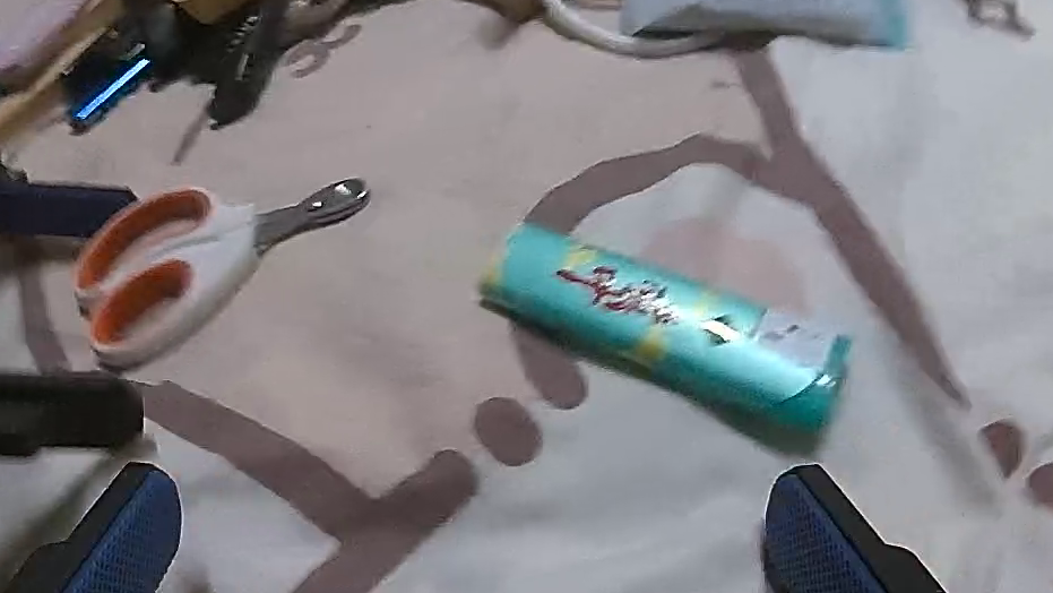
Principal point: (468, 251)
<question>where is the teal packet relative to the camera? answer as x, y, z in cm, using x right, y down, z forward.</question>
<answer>(3.8, 1.0, 13.5)</answer>
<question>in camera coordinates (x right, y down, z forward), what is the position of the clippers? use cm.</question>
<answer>(-8.4, 0.0, 18.5)</answer>
